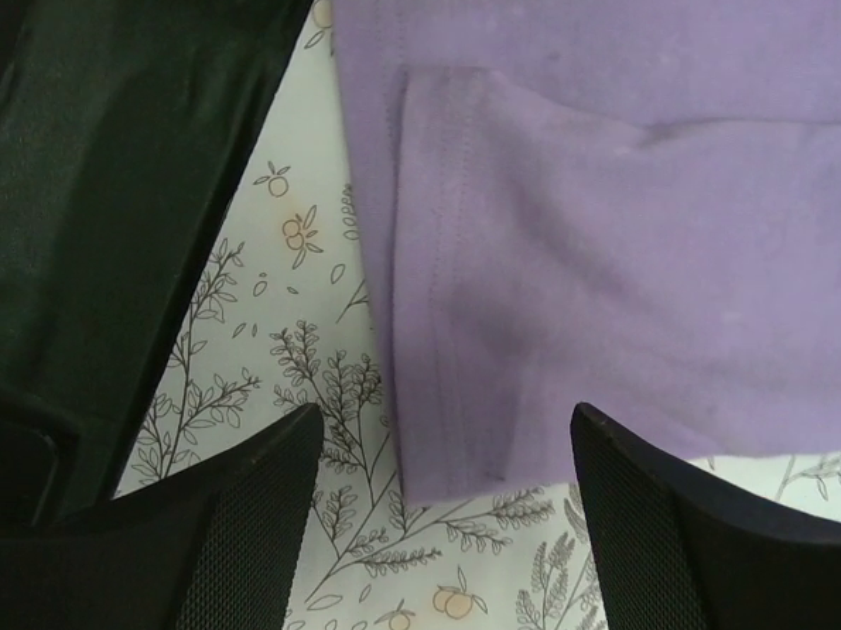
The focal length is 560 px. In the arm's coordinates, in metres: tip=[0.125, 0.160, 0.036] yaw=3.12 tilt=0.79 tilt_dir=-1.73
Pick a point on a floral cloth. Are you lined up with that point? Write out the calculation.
Floral cloth: pixel (467, 588)
Where the gripper would land, going straight down: (433, 396)
Gap right in the picture ≈ 0.010 m
Gap up in the picture ≈ -0.066 m
Picture right, in the arm's axes = (cos(yaw), sin(yaw)) = (cos(3.12), sin(3.12)) = (-1.000, 0.022)
Picture up, in the arm's axes = (-sin(yaw), cos(yaw)) = (-0.022, -1.000)
Move = gap right * picture right + gap up * picture up = 0.010 * (-1.000, 0.022) + (-0.066) * (-0.022, -1.000) = (-0.009, 0.066) m
Target = tip + move = (0.125, 0.160) + (-0.009, 0.066) = (0.116, 0.226) m
Length of the move = sqrt((-0.009)^2 + 0.066^2) = 0.067 m
Lined up (within 0.02 m)? 0.067 >= 0.02, so no
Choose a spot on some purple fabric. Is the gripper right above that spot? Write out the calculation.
Purple fabric: pixel (642, 61)
Where the gripper would land, going straight down: (433, 396)
Gap right in the picture ≈ 0.065 m
Gap up in the picture ≈ 0.105 m
Picture right, in the arm's axes = (cos(yaw), sin(yaw)) = (cos(3.12), sin(3.12)) = (-1.000, 0.022)
Picture up, in the arm's axes = (-sin(yaw), cos(yaw)) = (-0.022, -1.000)
Move = gap right * picture right + gap up * picture up = 0.065 * (-1.000, 0.022) + 0.105 * (-0.022, -1.000) = (-0.067, -0.104) m
Target = tip + move = (0.125, 0.160) + (-0.067, -0.104) = (0.058, 0.056) m
Length of the move = sqrt((-0.067)^2 + (-0.104)^2) = 0.124 m
Lined up (within 0.02 m)? 0.124 >= 0.02, so no
